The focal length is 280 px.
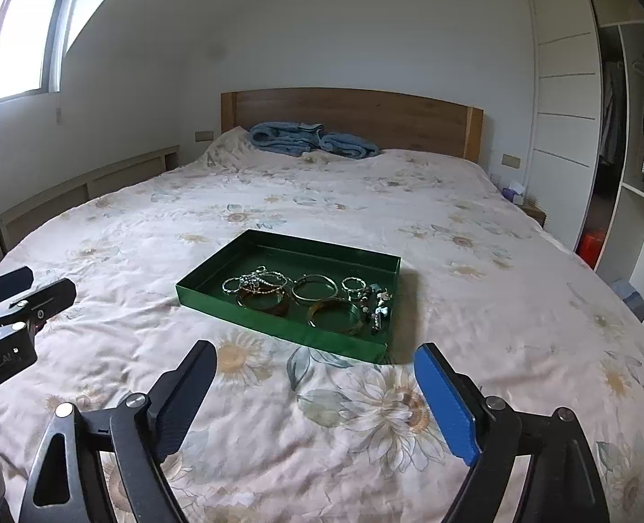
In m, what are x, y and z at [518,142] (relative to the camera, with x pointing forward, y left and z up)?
(1.581, -1.481, 0.905)

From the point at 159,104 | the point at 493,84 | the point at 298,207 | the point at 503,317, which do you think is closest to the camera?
the point at 503,317

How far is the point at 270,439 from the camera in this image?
0.710 ft

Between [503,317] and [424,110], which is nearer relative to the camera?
[503,317]

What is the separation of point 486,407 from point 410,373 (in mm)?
249

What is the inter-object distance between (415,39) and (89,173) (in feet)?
7.409

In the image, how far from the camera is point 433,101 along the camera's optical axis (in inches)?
60.63

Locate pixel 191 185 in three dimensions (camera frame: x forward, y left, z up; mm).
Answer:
(1030, 534, 314)

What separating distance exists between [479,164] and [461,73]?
0.687 metres

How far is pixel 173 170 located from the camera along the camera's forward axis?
47.68 inches

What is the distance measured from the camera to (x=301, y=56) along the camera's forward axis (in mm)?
1565

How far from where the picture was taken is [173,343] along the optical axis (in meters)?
0.306

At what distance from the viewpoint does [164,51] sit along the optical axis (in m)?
1.389

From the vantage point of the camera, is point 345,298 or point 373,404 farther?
point 345,298

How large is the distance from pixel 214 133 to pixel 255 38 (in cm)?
82.3

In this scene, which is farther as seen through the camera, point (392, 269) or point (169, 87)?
point (169, 87)

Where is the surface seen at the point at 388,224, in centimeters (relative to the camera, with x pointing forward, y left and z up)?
(69.0, -16.9, 9.3)

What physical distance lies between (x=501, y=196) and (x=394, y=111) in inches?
35.87

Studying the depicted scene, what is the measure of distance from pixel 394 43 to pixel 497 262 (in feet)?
5.758

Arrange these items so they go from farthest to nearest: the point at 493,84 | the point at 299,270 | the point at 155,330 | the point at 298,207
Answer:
1. the point at 493,84
2. the point at 298,207
3. the point at 299,270
4. the point at 155,330

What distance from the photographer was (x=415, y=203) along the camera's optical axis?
0.896 meters

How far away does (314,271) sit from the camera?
0.479 m

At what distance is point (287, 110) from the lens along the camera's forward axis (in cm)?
171.3
